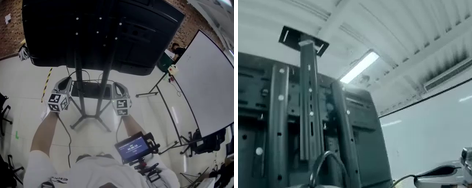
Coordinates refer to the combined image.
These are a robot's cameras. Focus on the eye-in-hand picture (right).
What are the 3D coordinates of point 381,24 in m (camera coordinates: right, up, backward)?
(0.433, 1.012, -1.892)

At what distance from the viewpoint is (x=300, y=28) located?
1589 millimetres

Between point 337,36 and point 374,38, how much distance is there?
0.580m

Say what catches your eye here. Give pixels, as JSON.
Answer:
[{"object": "cable", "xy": [313, 171]}]

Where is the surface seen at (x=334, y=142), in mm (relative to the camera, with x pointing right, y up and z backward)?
(-65, -168, -415)

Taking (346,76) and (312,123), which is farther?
(346,76)

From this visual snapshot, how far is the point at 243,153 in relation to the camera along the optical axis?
0.204m

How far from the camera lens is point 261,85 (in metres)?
0.297

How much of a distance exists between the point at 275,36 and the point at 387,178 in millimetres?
2020

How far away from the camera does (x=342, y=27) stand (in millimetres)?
1784

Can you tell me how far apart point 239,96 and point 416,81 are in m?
3.754

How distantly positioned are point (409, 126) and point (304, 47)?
127.4 centimetres

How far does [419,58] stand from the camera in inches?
98.56

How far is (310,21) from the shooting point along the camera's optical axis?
1556 mm

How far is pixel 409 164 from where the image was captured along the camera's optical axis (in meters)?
1.193

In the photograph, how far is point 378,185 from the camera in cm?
49.2

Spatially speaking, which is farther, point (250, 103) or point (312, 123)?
point (312, 123)
